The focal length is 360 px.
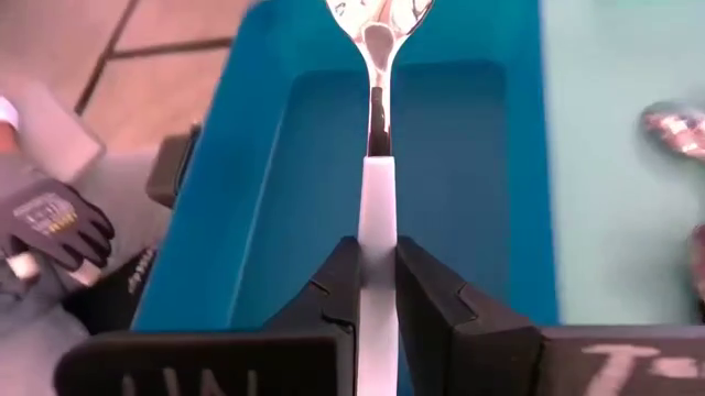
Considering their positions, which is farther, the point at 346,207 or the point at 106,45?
the point at 106,45

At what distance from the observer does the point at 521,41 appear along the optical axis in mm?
221

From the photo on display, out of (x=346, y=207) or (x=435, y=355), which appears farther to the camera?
(x=346, y=207)

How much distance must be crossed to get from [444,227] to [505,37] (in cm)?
13.5

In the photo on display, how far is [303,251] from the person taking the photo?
0.796ft

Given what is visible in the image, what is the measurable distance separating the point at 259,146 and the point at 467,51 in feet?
0.548

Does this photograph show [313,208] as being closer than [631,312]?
No

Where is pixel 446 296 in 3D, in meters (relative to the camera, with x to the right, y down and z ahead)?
(0.018, 0.019, 0.069)

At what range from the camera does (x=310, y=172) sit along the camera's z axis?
0.264 m

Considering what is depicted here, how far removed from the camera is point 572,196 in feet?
0.682

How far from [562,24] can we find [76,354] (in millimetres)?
317

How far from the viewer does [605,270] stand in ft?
0.623

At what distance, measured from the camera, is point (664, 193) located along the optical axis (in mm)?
195

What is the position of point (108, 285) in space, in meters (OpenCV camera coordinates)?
(-0.190, 0.067, 0.275)

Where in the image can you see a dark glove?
(50, 224)

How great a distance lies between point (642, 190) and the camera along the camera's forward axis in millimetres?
198

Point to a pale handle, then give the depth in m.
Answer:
(378, 188), 0.104 m

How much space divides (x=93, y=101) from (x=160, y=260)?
1944 millimetres

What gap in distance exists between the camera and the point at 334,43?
27.4 centimetres
